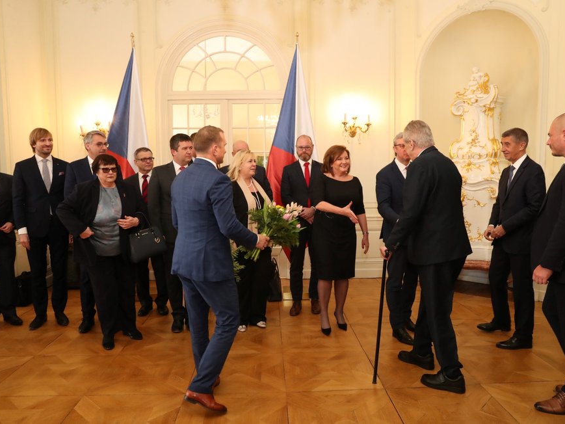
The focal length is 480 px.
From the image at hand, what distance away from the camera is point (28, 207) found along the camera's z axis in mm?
4776

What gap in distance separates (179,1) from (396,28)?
10.2 ft

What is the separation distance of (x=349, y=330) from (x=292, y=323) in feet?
2.02

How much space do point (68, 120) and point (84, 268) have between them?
130 inches

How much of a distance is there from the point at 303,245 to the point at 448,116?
3.25 meters

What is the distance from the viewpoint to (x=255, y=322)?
478 cm

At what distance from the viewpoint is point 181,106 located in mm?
7053

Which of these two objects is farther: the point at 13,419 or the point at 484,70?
the point at 484,70

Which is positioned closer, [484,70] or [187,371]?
[187,371]

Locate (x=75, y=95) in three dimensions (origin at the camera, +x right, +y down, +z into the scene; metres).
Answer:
(-2.95, -1.67, 6.82)

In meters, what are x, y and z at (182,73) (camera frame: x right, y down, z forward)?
(-1.47, -2.04, 7.01)

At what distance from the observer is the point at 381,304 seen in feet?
11.7

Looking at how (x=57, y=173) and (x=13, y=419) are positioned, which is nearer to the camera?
(x=13, y=419)

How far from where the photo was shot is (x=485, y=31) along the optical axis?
6713 mm

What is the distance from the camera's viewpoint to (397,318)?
431 centimetres

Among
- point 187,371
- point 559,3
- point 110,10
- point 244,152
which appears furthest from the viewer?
point 110,10

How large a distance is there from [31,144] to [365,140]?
4.25 meters

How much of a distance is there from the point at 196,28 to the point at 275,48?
116cm

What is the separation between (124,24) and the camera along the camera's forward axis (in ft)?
22.2

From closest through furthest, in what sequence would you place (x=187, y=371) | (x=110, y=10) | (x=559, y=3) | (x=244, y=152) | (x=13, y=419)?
(x=13, y=419) → (x=187, y=371) → (x=244, y=152) → (x=559, y=3) → (x=110, y=10)

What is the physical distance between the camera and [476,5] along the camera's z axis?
6.22 metres

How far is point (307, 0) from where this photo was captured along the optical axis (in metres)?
6.75

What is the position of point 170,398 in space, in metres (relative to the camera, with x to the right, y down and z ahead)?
(-0.76, 1.26, 3.23)
